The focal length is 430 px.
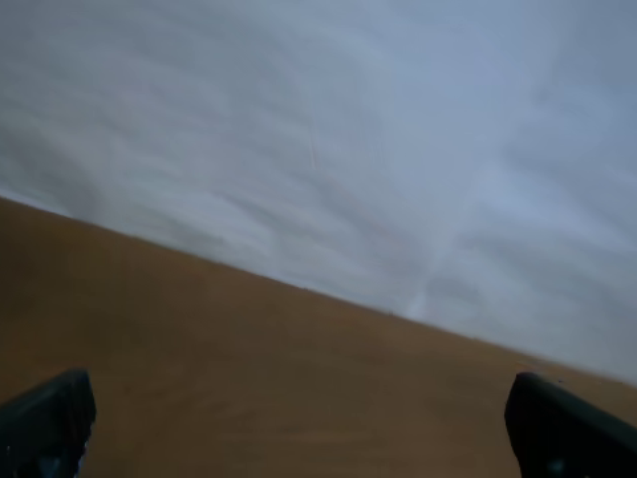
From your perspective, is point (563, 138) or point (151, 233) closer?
point (563, 138)

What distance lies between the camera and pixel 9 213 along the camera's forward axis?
600 millimetres

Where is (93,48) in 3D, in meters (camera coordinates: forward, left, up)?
(0.534, 0.289, 0.245)

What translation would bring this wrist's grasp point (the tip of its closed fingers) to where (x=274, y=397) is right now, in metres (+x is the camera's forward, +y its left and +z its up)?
(0.383, 0.045, -0.142)

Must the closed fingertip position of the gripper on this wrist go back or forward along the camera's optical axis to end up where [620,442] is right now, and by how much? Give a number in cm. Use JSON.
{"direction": "back", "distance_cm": 3.0}

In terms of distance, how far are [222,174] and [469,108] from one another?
34.9 cm

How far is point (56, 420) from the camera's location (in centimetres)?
8.3

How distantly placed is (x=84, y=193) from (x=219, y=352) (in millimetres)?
330

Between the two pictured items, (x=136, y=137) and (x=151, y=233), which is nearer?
(x=136, y=137)

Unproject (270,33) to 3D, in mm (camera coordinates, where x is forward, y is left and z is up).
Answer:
(533, 61, 256)

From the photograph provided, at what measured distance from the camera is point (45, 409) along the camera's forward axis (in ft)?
0.262

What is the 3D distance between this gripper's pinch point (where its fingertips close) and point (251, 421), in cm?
38.3

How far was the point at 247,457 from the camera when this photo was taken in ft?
1.327

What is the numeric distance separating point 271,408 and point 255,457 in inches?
2.53

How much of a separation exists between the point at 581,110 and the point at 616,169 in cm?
10.5

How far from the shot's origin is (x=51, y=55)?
1.757 ft

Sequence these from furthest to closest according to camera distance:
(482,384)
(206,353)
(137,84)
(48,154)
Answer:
(482,384) > (48,154) > (137,84) > (206,353)

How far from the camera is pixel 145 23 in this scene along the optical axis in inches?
20.59

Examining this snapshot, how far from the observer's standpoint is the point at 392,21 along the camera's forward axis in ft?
1.737

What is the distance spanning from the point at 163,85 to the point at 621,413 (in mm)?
849

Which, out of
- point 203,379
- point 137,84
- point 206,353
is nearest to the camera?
point 203,379

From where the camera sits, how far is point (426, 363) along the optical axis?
0.640m

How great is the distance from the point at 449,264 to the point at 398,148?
0.208 meters

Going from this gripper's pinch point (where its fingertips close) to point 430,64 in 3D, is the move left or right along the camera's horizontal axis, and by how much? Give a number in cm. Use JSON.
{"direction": "right", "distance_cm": 14.7}

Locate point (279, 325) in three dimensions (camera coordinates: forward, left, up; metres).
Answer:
(0.597, 0.055, -0.121)

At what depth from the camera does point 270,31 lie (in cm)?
53.1

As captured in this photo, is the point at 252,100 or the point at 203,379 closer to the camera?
the point at 203,379
